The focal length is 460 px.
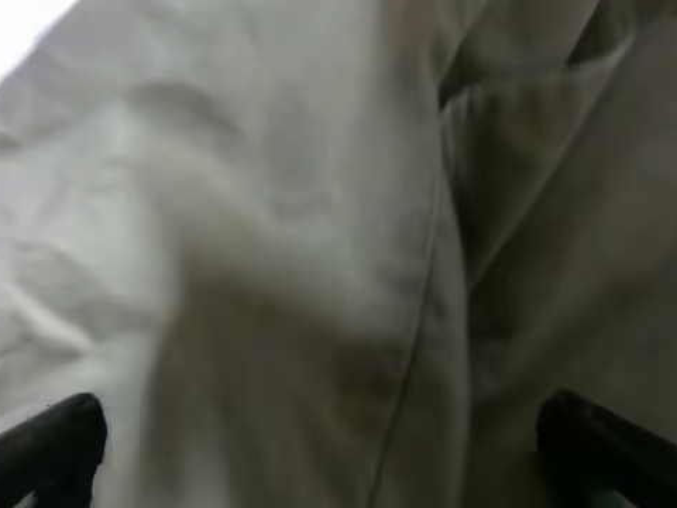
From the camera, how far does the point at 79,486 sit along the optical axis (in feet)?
0.278

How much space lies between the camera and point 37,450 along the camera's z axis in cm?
7.2

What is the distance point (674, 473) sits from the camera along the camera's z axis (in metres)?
0.064

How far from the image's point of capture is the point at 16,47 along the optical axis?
0.186 meters

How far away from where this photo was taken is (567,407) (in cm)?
8.8

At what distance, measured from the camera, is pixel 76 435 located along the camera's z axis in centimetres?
8.3

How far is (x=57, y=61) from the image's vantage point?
0.168m

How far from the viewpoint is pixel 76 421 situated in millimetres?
84
